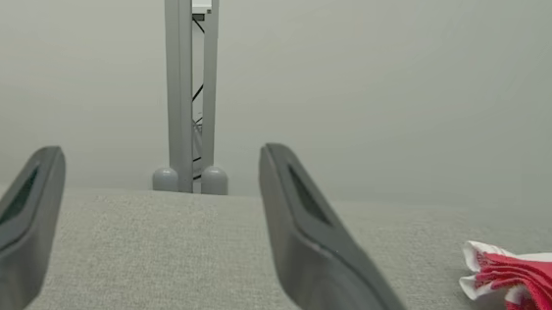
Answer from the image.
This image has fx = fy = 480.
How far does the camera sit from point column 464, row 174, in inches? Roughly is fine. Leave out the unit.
29

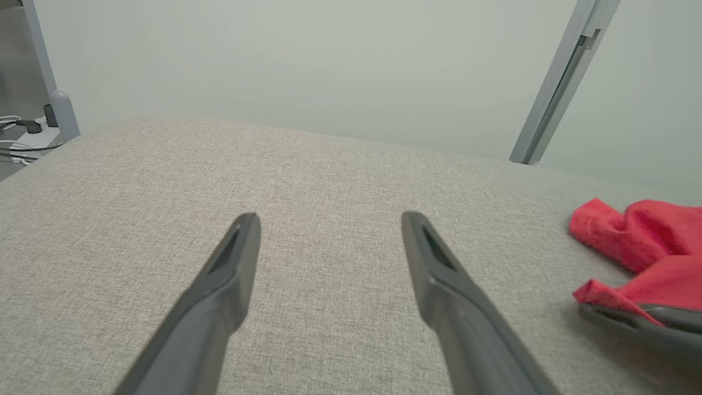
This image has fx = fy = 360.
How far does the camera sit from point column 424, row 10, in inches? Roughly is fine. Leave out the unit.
23

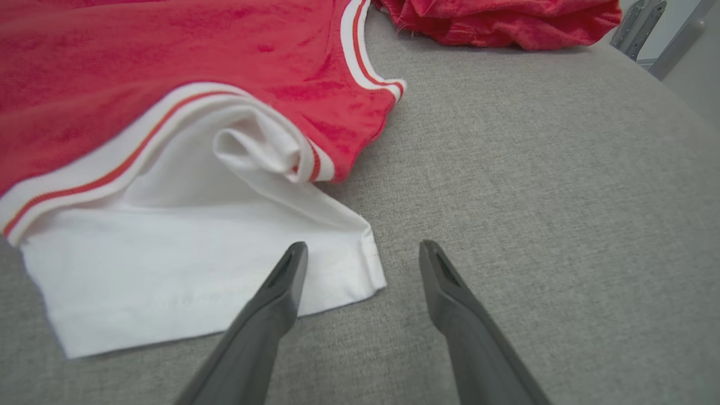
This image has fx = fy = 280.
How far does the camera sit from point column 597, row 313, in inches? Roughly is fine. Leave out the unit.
4

